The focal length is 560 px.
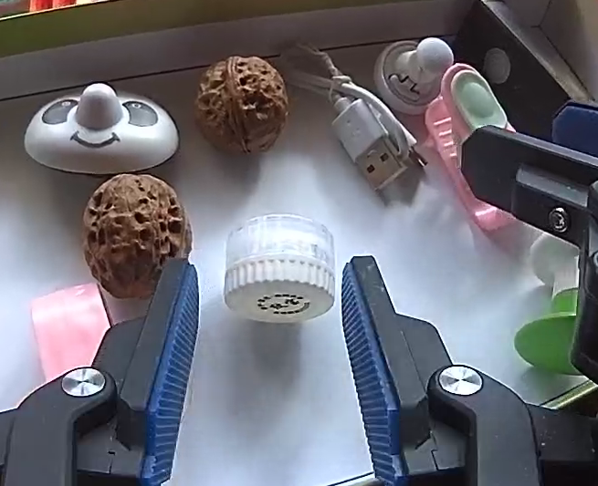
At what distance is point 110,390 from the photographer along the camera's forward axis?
0.08 metres

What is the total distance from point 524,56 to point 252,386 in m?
0.14

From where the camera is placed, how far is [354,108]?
16.9 centimetres

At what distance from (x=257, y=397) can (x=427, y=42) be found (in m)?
0.12

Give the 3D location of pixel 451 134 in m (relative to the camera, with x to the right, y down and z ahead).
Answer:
(0.049, -0.033, 0.172)

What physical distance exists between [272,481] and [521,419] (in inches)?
2.88

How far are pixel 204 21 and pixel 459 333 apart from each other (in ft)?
0.41

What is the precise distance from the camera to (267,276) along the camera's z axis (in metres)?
0.13

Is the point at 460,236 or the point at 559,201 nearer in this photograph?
the point at 559,201

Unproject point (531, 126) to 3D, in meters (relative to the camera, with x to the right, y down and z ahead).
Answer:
(0.082, -0.038, 0.181)

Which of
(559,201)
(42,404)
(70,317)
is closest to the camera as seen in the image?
(42,404)

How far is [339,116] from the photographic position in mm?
184

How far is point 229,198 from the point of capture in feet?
0.54

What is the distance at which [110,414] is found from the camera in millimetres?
79

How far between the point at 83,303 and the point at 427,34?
0.16 metres

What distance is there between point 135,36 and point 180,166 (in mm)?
46

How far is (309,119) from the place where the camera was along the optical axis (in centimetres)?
18.2

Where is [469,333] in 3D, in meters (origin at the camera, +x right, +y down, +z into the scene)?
(0.048, 0.027, 0.154)

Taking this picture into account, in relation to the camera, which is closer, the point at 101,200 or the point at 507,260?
the point at 101,200

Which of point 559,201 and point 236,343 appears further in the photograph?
point 236,343

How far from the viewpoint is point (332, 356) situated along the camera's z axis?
14.7 cm

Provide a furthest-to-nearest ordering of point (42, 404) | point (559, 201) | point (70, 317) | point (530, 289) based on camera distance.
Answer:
point (530, 289)
point (70, 317)
point (559, 201)
point (42, 404)

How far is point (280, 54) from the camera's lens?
7.55 inches
